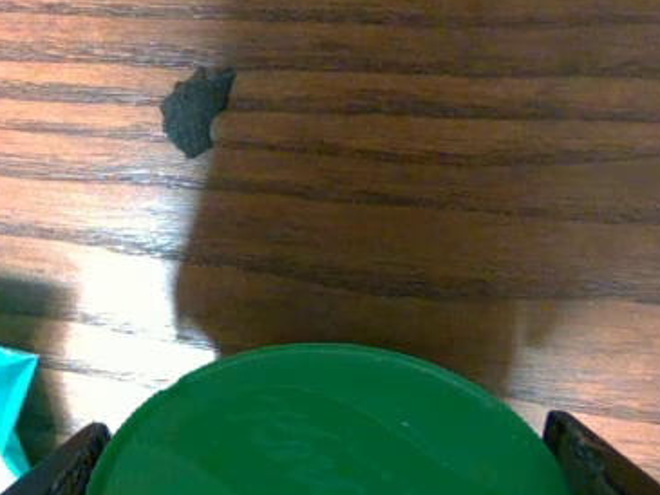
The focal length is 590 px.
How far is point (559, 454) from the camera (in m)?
0.081
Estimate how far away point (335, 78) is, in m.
0.093
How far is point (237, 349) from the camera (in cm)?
11.5
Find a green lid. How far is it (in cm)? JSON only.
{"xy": [326, 466], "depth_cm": 7.6}
